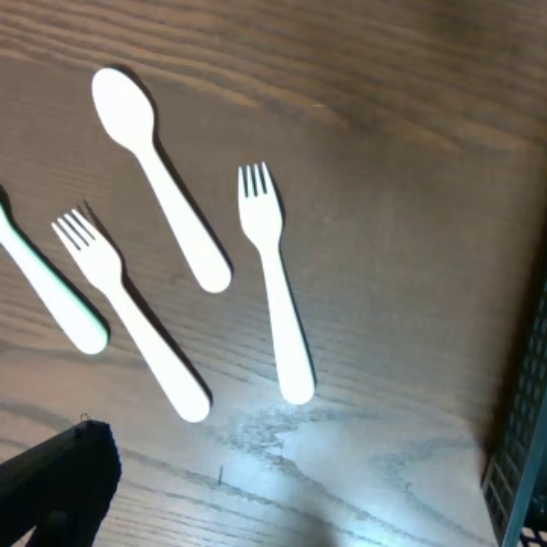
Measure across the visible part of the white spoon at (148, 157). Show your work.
Physical span ≈ 16.1 cm
Edges: (107, 69), (213, 293)
Span in pixels = √((213 − 107)² + (293 − 69)²) = 248 px
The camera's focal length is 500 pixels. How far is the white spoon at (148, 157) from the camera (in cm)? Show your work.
Distance from the camera = focal length × physical span / span in pixels = 500 × 16.1 / 248 = 32.5 cm
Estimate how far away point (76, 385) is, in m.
0.333
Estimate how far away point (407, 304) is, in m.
0.327
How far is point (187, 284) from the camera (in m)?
0.330
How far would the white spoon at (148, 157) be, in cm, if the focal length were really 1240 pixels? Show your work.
Distance from the camera = focal length × physical span / span in pixels = 1240 × 16.1 / 248 = 80.5 cm
